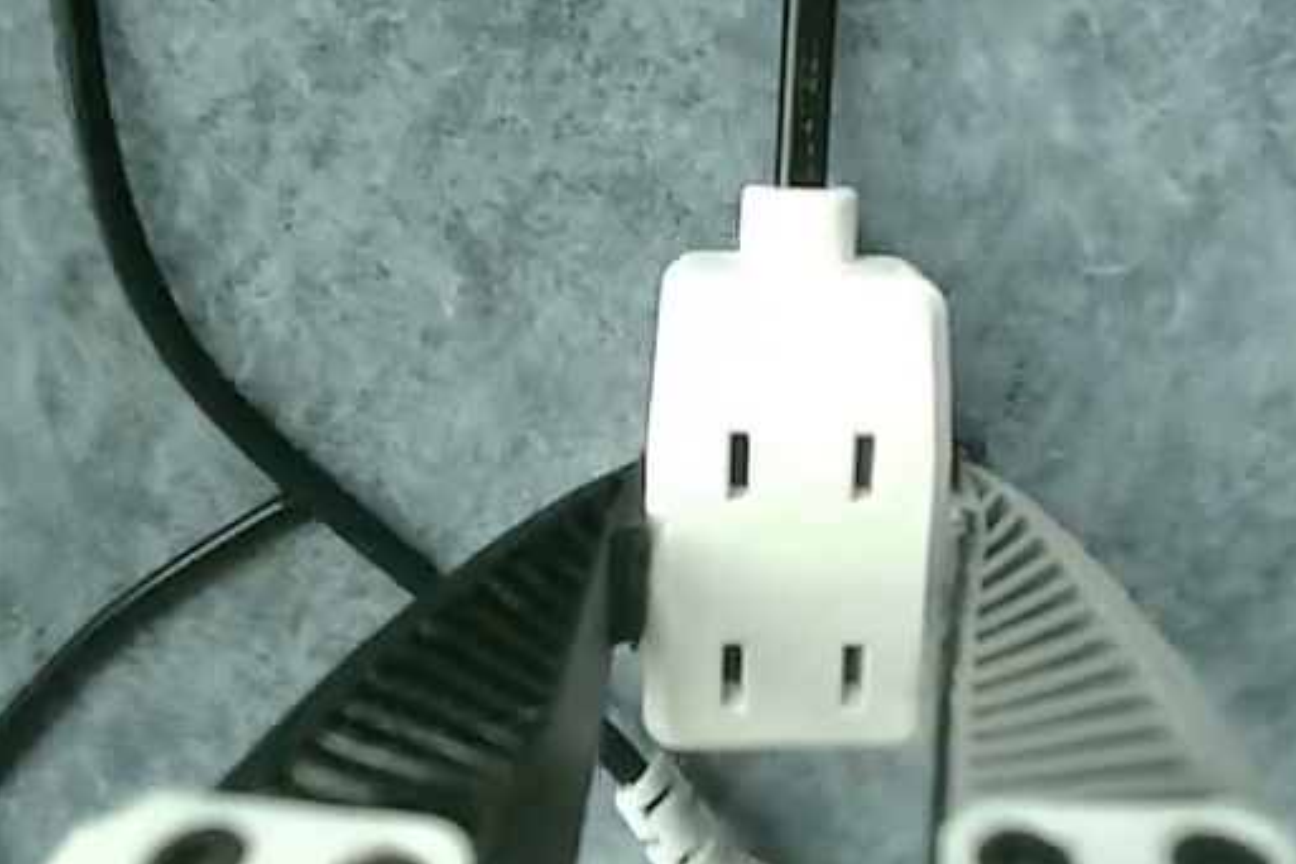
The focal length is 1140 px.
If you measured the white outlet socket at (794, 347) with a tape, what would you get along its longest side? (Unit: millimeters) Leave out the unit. 57
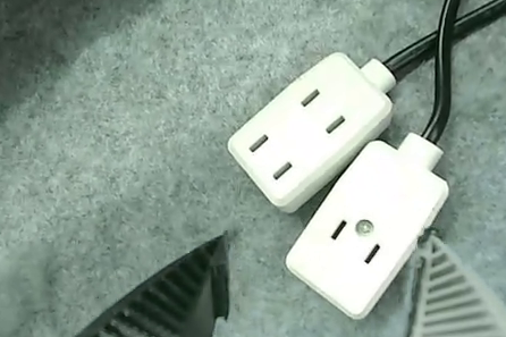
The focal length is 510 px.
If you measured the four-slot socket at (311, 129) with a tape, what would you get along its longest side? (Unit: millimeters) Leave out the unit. 57
